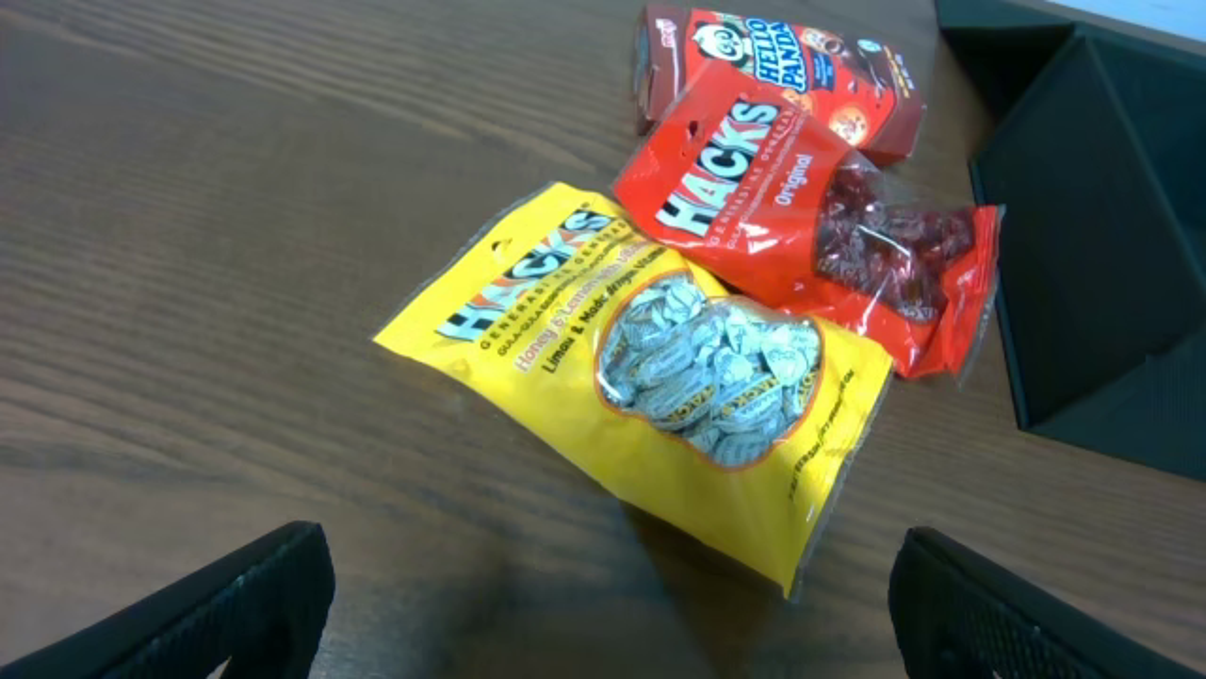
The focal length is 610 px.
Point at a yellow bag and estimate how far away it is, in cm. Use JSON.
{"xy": [713, 395], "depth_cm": 18.8}
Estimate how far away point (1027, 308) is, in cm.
26.6
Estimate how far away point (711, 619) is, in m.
0.189
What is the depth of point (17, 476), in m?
0.180
